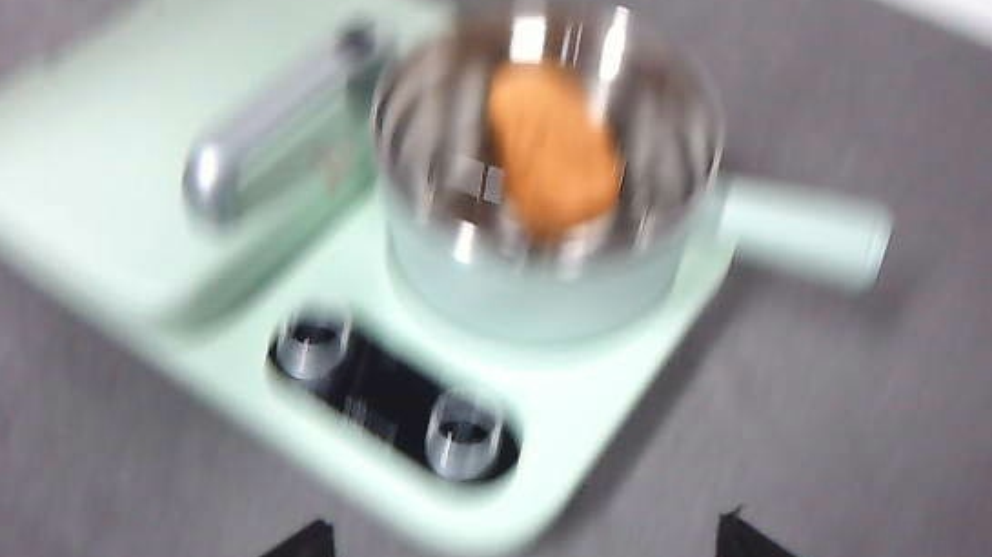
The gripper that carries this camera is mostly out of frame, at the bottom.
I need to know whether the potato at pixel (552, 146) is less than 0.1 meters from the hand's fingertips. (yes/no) No.
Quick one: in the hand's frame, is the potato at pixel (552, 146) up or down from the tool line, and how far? Up by 0.024 meters.
